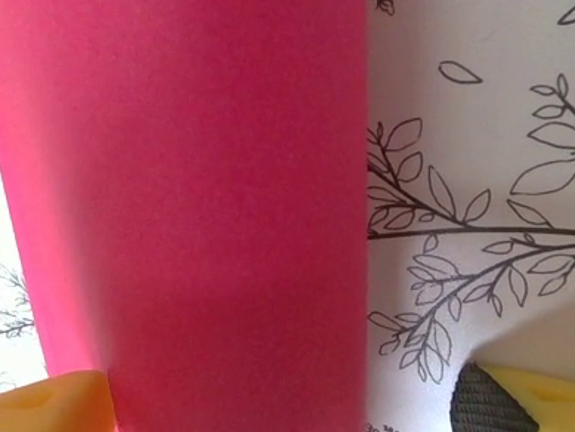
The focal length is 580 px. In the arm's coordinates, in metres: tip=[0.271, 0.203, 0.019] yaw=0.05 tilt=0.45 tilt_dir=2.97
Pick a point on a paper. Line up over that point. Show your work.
Paper: at (179, 114)
Going straight down, the gripper lands at: (292, 392)
Offset right in the image ≈ -0.010 m
Offset up in the image ≈ 0.049 m
Image right, in the arm's axes = (cos(yaw), sin(yaw)) = (cos(0.05), sin(0.05)) = (0.999, 0.050)
Image up, in the arm's axes = (-sin(yaw), cos(yaw)) = (-0.050, 0.999)
Move = offset right · image right + offset up · image up = -0.010 · (0.999, 0.050) + 0.049 · (-0.050, 0.999) = (-0.012, 0.048) m
New position = tip + move = (0.271, 0.203) + (-0.012, 0.048) = (0.259, 0.251) m
Distance to move = √((-0.012)² + 0.048²) = 0.049 m
Lined up before the move (within 0.02 m)? 0.049 ≥ 0.02, so no
